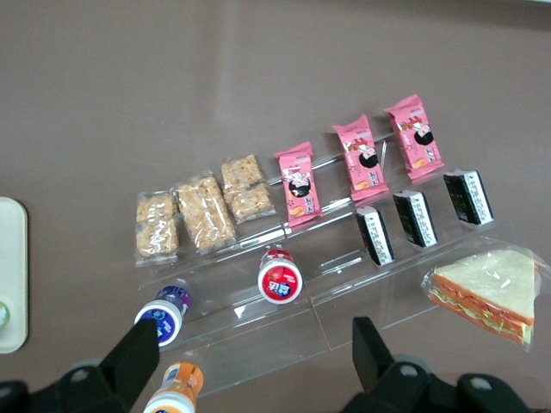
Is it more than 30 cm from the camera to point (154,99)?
yes
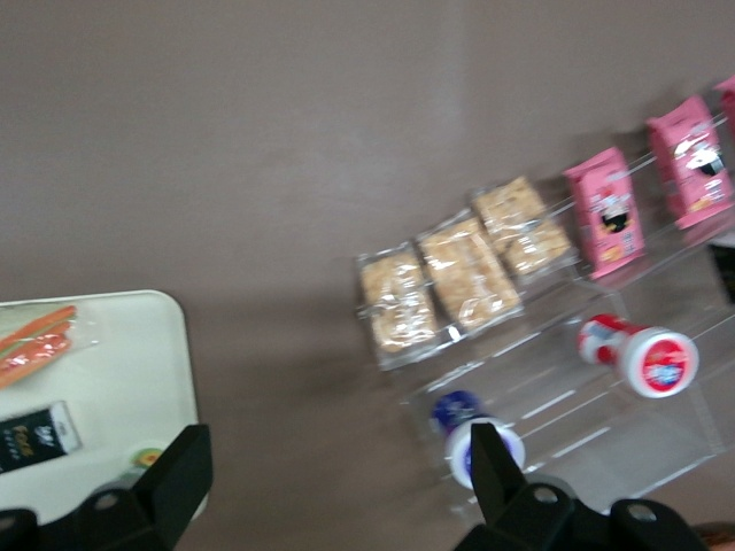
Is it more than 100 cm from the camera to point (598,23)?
no
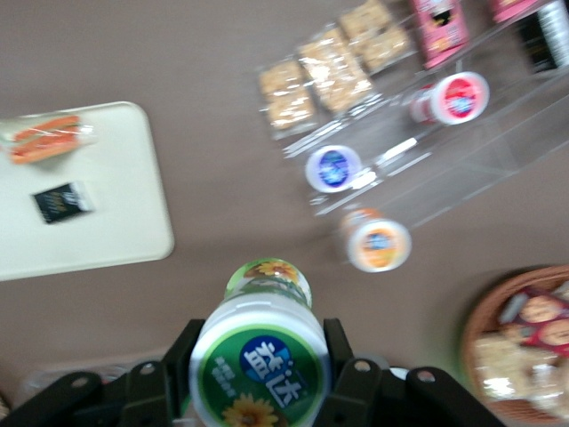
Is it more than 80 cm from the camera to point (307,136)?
no
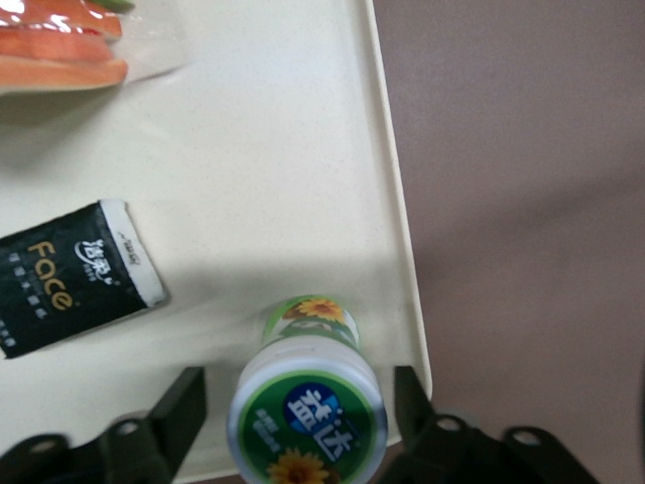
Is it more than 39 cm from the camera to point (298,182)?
no
